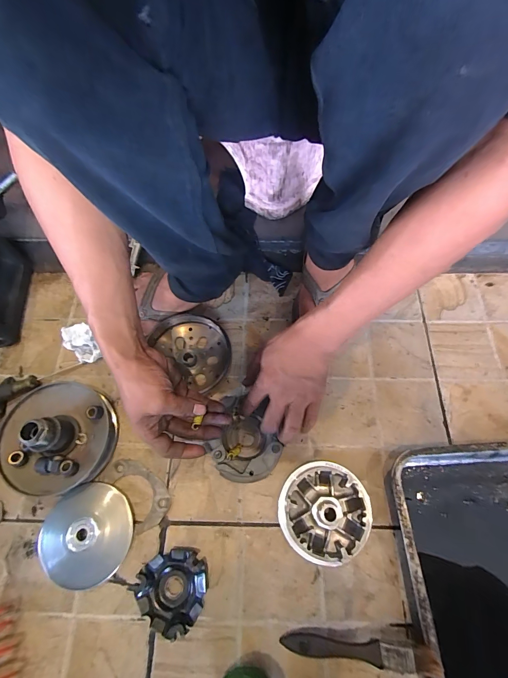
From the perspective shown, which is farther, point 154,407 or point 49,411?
point 49,411

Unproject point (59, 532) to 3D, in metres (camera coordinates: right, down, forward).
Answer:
(-0.251, 0.251, 0.410)

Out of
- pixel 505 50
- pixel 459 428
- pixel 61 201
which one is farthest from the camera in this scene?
pixel 459 428

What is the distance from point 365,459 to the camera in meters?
0.452

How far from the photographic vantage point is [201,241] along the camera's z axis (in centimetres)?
32.9

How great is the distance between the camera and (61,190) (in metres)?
0.307

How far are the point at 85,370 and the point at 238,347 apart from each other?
25.0 cm

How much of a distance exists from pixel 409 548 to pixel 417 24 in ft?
1.512

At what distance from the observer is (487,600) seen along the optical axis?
20.18 inches

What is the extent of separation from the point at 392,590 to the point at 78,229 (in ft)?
1.820

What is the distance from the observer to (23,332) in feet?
1.737

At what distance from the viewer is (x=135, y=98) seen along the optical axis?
0.170 meters

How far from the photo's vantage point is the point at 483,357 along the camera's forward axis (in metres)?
0.507

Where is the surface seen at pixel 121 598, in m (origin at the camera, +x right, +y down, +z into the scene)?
(-0.165, 0.321, 0.393)

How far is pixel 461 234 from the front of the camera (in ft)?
0.856

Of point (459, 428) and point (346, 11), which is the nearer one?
point (346, 11)

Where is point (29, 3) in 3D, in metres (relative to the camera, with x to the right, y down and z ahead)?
(-0.084, -0.125, 0.118)

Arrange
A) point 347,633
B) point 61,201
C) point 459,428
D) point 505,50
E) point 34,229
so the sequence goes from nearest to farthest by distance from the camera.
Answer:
1. point 505,50
2. point 61,201
3. point 347,633
4. point 459,428
5. point 34,229

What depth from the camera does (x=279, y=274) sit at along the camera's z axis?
0.562 meters

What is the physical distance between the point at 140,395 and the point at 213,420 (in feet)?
0.323

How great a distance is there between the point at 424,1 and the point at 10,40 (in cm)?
15.8

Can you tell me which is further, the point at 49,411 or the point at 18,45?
the point at 49,411

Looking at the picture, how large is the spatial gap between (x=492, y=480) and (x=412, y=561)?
0.547ft
